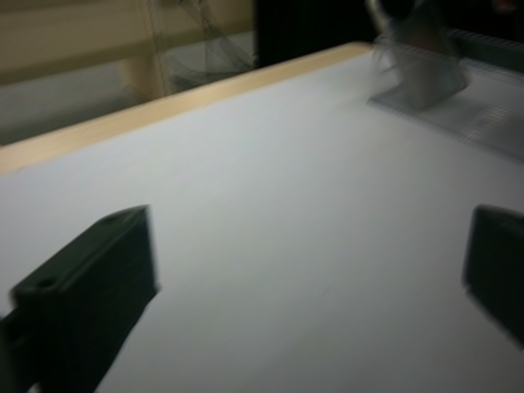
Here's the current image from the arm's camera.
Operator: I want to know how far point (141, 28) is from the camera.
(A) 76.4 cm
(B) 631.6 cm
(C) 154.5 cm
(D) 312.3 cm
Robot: C
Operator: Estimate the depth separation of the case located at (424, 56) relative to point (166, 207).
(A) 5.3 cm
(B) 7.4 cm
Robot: B
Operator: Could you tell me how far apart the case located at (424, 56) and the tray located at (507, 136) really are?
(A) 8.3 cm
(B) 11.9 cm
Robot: B
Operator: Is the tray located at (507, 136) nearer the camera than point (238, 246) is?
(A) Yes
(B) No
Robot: B
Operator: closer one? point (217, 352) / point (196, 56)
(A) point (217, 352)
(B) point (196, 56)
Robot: A
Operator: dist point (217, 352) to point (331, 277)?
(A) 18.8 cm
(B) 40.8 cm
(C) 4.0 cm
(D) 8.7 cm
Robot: D
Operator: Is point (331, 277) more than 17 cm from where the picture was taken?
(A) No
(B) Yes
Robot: B
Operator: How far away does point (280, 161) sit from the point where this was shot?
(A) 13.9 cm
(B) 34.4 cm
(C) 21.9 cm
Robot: B
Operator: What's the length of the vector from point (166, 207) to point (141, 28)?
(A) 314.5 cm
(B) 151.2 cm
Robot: B
